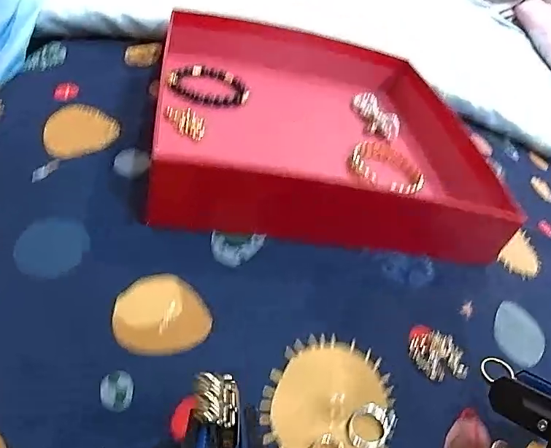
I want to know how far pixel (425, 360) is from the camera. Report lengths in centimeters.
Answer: 23.0 cm
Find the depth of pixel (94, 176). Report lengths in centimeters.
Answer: 25.6 cm
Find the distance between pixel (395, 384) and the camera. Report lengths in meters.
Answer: 0.213 m
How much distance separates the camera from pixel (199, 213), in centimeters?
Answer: 23.6 cm
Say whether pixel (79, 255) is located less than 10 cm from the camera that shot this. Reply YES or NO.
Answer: NO
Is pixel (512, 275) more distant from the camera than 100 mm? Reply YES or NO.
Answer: YES
